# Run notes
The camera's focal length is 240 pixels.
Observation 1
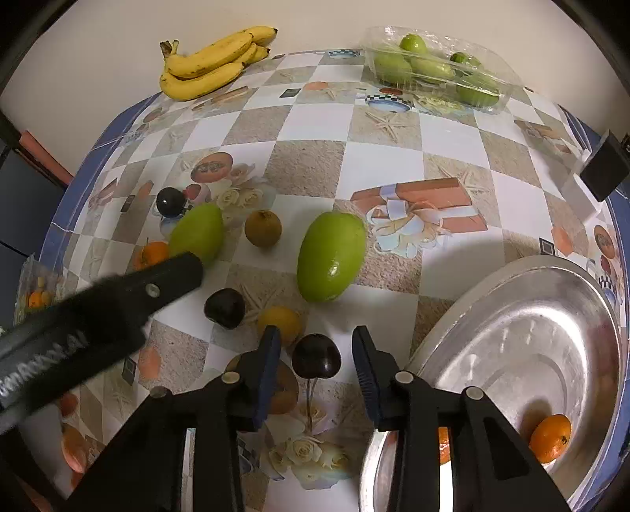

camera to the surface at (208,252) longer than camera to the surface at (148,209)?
No
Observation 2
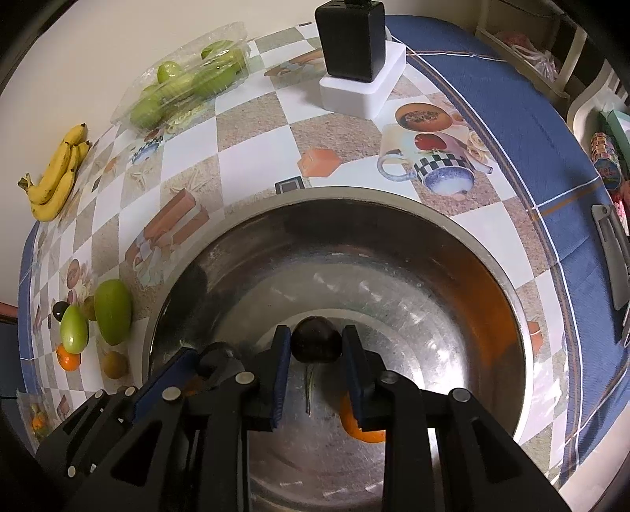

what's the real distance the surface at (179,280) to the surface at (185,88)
8.5 inches
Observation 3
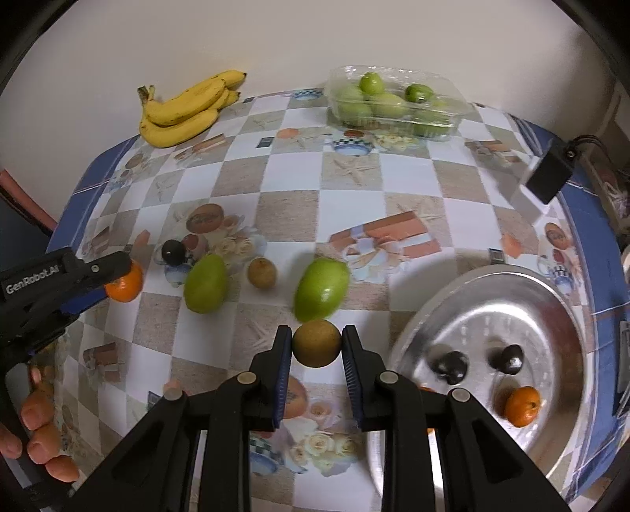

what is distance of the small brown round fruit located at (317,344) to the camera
4.4 inches
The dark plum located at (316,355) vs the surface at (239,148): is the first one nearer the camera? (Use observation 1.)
Yes
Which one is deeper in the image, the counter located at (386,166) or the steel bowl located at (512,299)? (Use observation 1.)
The counter
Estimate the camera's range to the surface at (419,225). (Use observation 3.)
8.3 inches
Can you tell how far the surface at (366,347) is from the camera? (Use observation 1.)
3.9 inches
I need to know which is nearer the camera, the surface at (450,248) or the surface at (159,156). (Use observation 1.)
The surface at (450,248)
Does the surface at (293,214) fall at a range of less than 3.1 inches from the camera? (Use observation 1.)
No
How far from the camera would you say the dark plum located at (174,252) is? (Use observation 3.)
8.6 inches
